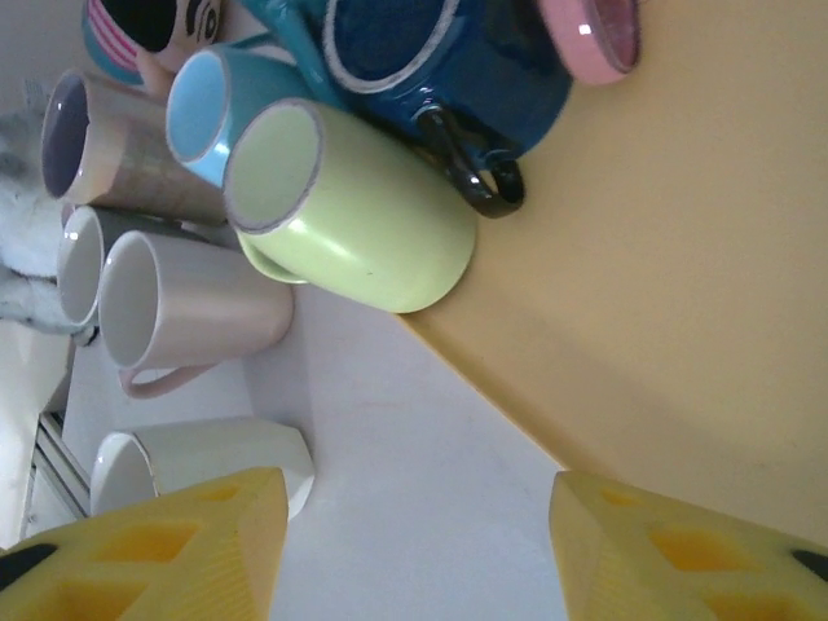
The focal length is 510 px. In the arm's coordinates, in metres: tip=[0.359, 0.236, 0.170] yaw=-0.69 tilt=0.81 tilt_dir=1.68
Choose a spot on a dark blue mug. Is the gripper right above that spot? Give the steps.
Dark blue mug: pixel (467, 76)
Spot straight below the gripper: (634, 410)
Gap right in the image ≈ -0.041 m
Gap up in the image ≈ 0.130 m
Image right, in the arm's axes = (cos(yaw), sin(yaw)) = (cos(-0.69), sin(-0.69)) = (0.771, -0.637)
Image up, in the arm's axes = (-sin(yaw), cos(yaw)) = (0.637, 0.771)
Move = gap right × image right + gap up × image up = -0.041 × (0.771, -0.637) + 0.130 × (0.637, 0.771) = (0.051, 0.126) m
New position = tip + move = (0.359, 0.236) + (0.051, 0.126) = (0.410, 0.362) m
Length of the move = √(0.051² + 0.126²) = 0.136 m
Lined up (within 0.02 m)? 0.136 ≥ 0.02, so no
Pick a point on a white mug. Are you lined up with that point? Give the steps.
White mug: pixel (185, 304)
Spot straight below the gripper: (634, 410)
Gap right in the image ≈ -0.213 m
Gap up in the image ≈ 0.047 m
Image right, in the arm's axes = (cos(yaw), sin(yaw)) = (cos(-0.69), sin(-0.69)) = (0.771, -0.637)
Image up, in the arm's axes = (-sin(yaw), cos(yaw)) = (0.637, 0.771)
Move = gap right × image right + gap up × image up = -0.213 × (0.771, -0.637) + 0.047 × (0.637, 0.771) = (-0.134, 0.172) m
New position = tip + move = (0.359, 0.236) + (-0.134, 0.172) = (0.225, 0.408) m
Length of the move = √((-0.134)² + 0.172²) = 0.218 m
Lined up (within 0.02 m)? 0.218 ≥ 0.02, so no
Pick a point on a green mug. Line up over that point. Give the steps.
Green mug: pixel (334, 207)
Spot straight below the gripper: (634, 410)
Gap right in the image ≈ -0.083 m
Gap up in the image ≈ 0.079 m
Image right, in the arm's axes = (cos(yaw), sin(yaw)) = (cos(-0.69), sin(-0.69)) = (0.771, -0.637)
Image up, in the arm's axes = (-sin(yaw), cos(yaw)) = (0.637, 0.771)
Move = gap right × image right + gap up × image up = -0.083 × (0.771, -0.637) + 0.079 × (0.637, 0.771) = (-0.014, 0.114) m
New position = tip + move = (0.359, 0.236) + (-0.014, 0.114) = (0.345, 0.350) m
Length of the move = √((-0.014)² + 0.114²) = 0.115 m
Lined up before moving (within 0.02 m)? 0.115 ≥ 0.02, so no
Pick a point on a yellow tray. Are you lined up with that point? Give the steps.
Yellow tray: pixel (639, 317)
Spot straight below the gripper: (634, 410)
Gap right in the image ≈ 0.003 m
Gap up in the image ≈ 0.039 m
Image right, in the arm's axes = (cos(yaw), sin(yaw)) = (cos(-0.69), sin(-0.69)) = (0.771, -0.637)
Image up, in the arm's axes = (-sin(yaw), cos(yaw)) = (0.637, 0.771)
Move = gap right × image right + gap up × image up = 0.003 × (0.771, -0.637) + 0.039 × (0.637, 0.771) = (0.027, 0.028) m
New position = tip + move = (0.359, 0.236) + (0.027, 0.028) = (0.386, 0.264) m
Length of the move = √(0.027² + 0.028²) = 0.039 m
Lined up (within 0.02 m)? 0.039 ≥ 0.02, so no
